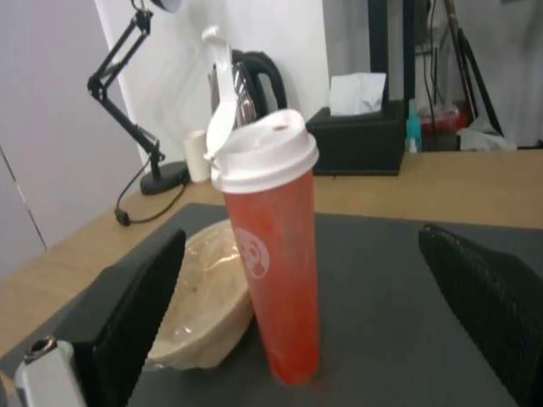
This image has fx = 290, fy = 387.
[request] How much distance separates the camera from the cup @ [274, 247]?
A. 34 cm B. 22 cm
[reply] B. 22 cm
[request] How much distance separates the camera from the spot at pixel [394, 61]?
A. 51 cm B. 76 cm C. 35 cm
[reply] B. 76 cm
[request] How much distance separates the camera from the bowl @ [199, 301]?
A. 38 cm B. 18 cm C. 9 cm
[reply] A. 38 cm
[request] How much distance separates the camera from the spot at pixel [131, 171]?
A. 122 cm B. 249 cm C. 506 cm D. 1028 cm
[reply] A. 122 cm
